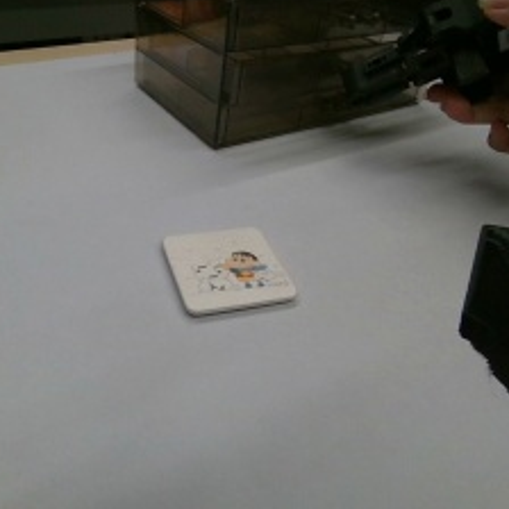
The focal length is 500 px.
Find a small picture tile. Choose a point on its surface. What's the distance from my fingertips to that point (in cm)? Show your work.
Where the fingertips would meet: pixel (233, 269), depth ≈ 11.4 cm
Small picture tile: pixel (228, 271), depth ≈ 25.2 cm
Ahead = object depth − fingertip depth = 25.2 − 11.4 = 13.8 cm
Right of the fingertips ≈ 0.9 cm
Down from the fingertips ≈ 1.0 cm
Total distance = √(ahead² + right² + down²) = √(13.8² + 0.9² + 1.0²) = 13.9 cm
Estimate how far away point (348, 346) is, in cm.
22.7
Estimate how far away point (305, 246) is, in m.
0.28
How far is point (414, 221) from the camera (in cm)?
31.1
